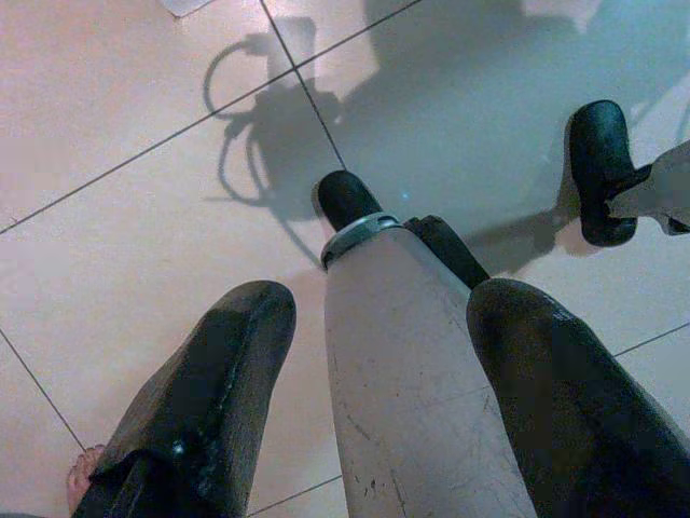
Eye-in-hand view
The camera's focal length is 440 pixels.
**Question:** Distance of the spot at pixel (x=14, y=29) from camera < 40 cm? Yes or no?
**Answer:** No

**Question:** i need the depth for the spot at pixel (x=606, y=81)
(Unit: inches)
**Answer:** 22.2 in

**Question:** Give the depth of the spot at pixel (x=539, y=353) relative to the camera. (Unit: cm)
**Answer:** 7.6 cm

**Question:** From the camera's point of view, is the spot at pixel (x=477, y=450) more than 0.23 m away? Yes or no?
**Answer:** No

